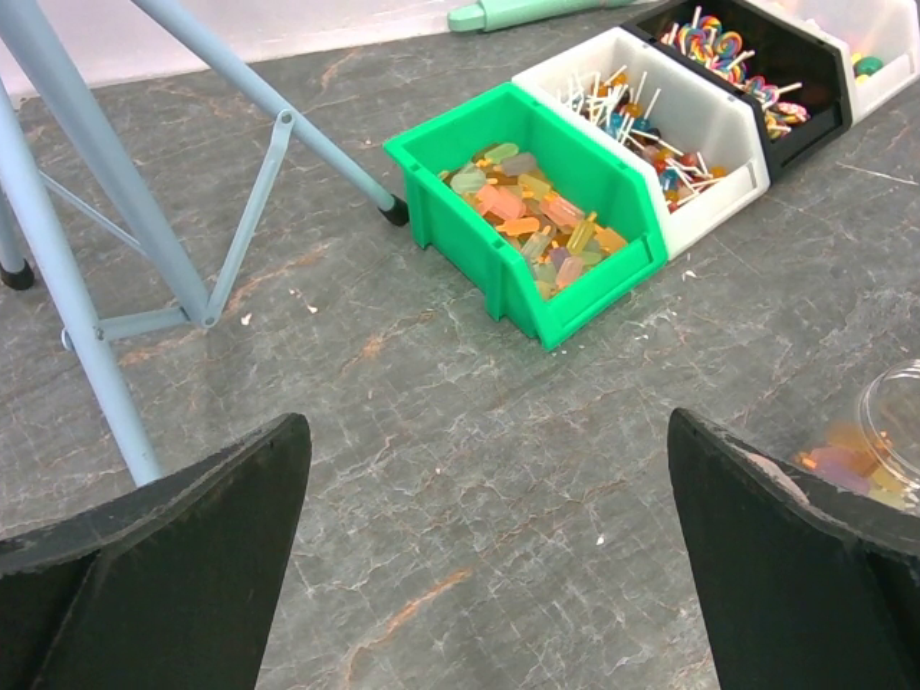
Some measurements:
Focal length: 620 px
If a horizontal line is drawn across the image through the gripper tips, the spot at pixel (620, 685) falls below it.
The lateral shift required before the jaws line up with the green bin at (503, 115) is 0.012m to the right.
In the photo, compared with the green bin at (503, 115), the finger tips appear lower.
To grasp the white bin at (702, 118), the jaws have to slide right.
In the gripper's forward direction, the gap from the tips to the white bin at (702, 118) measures 0.373m.
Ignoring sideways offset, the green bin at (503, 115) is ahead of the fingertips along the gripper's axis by 0.364m.
